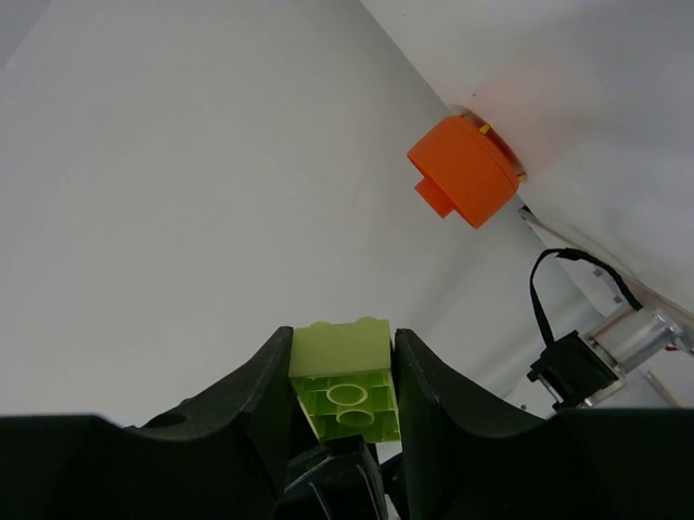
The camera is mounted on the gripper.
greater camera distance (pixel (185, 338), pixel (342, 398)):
pixel (185, 338)
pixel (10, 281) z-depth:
77 cm
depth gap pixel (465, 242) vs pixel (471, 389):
74 cm
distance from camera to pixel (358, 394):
14 cm
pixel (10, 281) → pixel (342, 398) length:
89 cm
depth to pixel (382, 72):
70 cm
